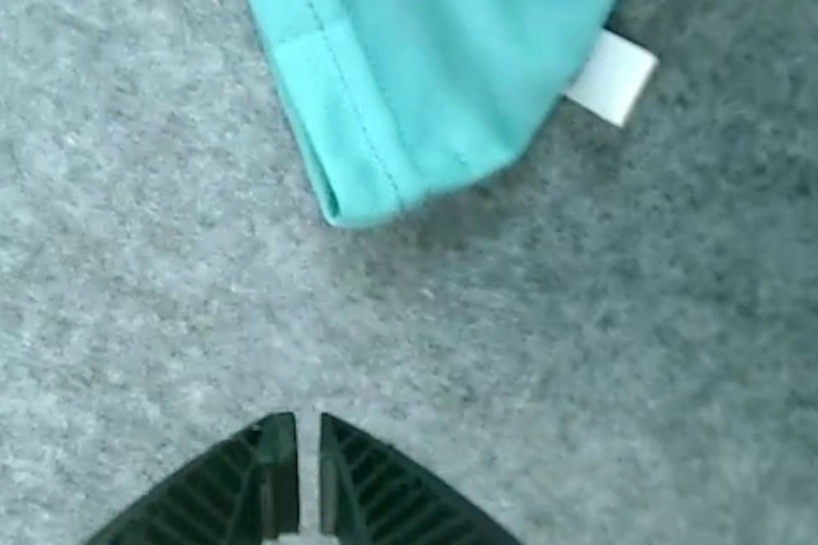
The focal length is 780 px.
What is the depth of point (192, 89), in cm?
16.8
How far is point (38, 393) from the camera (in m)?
0.19
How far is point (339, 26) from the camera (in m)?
0.16
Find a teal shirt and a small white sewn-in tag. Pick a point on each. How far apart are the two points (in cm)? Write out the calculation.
Teal shirt: at (429, 16), depth ≈ 15.0 cm
Small white sewn-in tag: at (616, 71), depth ≈ 14.5 cm
Offset across the image ≈ 3.6 cm
Depth offset = 15.0 - 14.5 = 0.5 cm
Total distance = √(offset across the image² + depth offset²) = √(3.6² + 0.5²) = 3.6 cm
